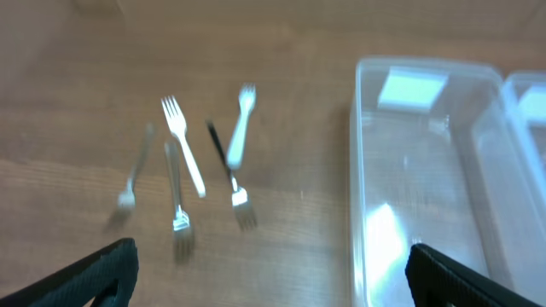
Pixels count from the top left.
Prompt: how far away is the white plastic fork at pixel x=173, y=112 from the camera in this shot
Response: 18.2 inches

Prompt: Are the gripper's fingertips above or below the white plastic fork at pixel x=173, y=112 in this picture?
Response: Below

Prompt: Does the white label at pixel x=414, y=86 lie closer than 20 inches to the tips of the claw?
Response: Yes

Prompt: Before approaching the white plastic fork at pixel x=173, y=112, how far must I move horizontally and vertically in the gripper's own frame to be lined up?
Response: Left by 6.6 inches, then down by 2.7 inches

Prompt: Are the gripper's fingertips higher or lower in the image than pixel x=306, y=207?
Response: Lower

